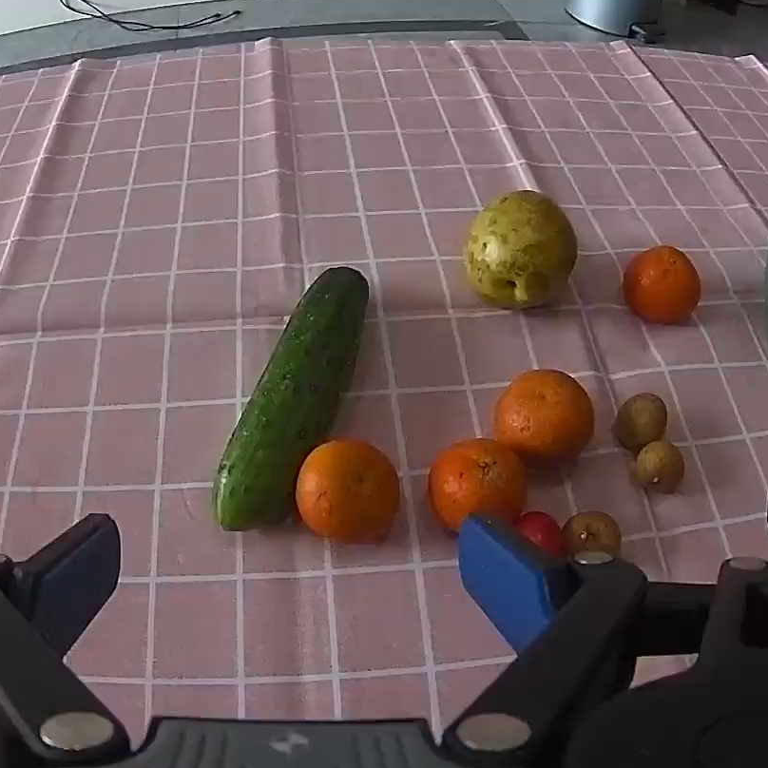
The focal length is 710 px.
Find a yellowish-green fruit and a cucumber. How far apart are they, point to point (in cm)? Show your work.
Yellowish-green fruit: pixel (519, 251), depth: about 34.6 cm
Cucumber: pixel (286, 418), depth: about 31.2 cm
Gap across the image: about 14.4 cm
Depth gap = 34.6 - 31.2 = 3.4 cm
Distance = sqrt(gap across the image^2 + depth gap^2) = sqrt(14.4^2 + 3.4^2) = 14.8 cm
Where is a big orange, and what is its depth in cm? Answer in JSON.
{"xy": [546, 413], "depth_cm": 30.3}
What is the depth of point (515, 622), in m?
0.11
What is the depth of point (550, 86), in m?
0.55
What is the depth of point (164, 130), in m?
0.52
